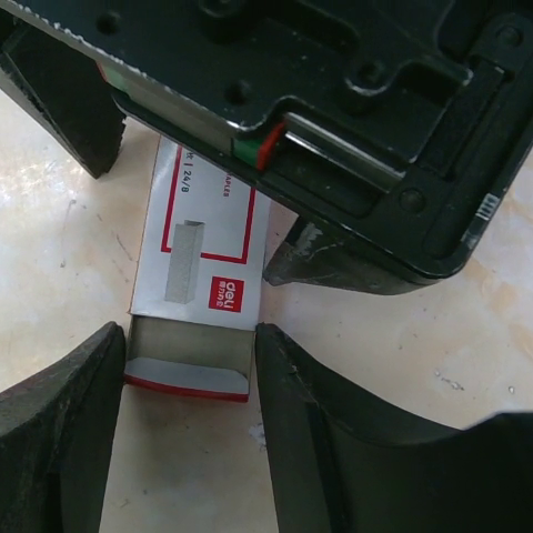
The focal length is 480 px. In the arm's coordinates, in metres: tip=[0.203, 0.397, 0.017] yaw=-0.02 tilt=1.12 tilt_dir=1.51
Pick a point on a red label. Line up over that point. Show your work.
Red label: pixel (225, 288)
Going straight down, the gripper lands at: (191, 336)
Error right in the picture ≈ 0.010 m
Error up in the picture ≈ 0.014 m
Picture right, in the arm's axes = (cos(yaw), sin(yaw)) = (cos(-0.02), sin(-0.02)) = (1.000, -0.020)
Picture up, in the arm's axes = (-sin(yaw), cos(yaw)) = (0.020, 1.000)
Move = error right · picture right + error up · picture up = 0.010 · (1.000, -0.020) + 0.014 · (0.020, 1.000) = (0.010, 0.014) m
New position = tip + move = (0.203, 0.397) + (0.010, 0.014) = (0.213, 0.411) m
Distance to move = √(0.010² + 0.014²) = 0.017 m
Lined up already (within 0.02 m)? 0.017 < 0.02, so yes
